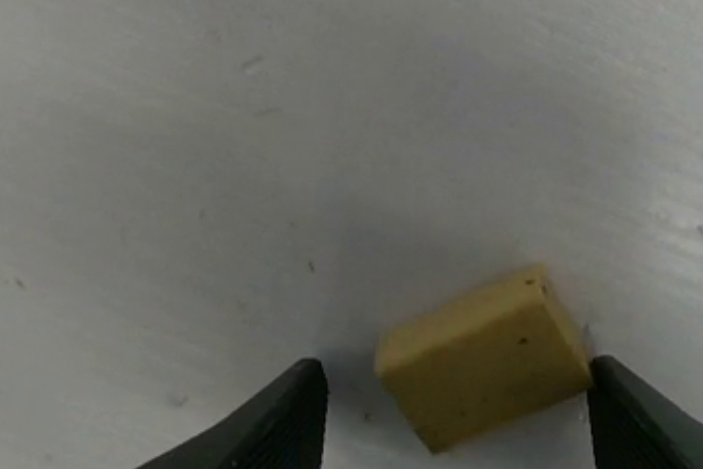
[request] Quick one: depth of the beige eraser? (in inches) Just the number.
[reply] 5.3
[request] Lateral offset, tool tip to the beige eraser? (in inches) Just the number. Positive means right.
[reply] 0.2
